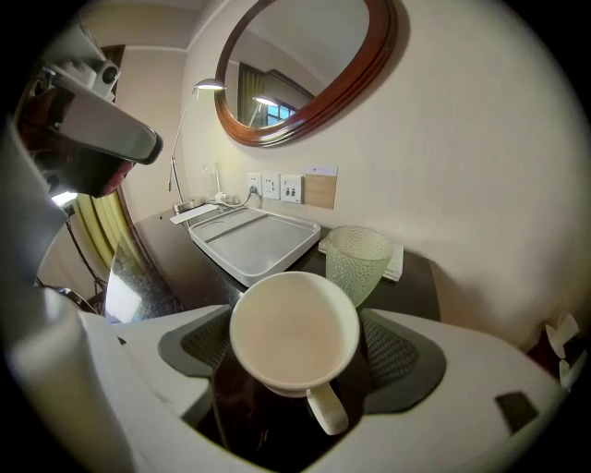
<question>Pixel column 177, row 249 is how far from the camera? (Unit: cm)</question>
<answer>29.2 cm.</answer>
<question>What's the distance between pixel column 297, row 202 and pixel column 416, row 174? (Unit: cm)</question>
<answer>33.6 cm.</answer>
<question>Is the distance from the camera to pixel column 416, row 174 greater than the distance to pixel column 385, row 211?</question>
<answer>No.</answer>
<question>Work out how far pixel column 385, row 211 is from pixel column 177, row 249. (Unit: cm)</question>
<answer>53.4 cm.</answer>
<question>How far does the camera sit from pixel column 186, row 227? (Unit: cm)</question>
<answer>40.3 cm.</answer>
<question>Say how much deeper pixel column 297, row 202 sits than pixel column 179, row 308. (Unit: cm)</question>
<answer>28.6 cm.</answer>
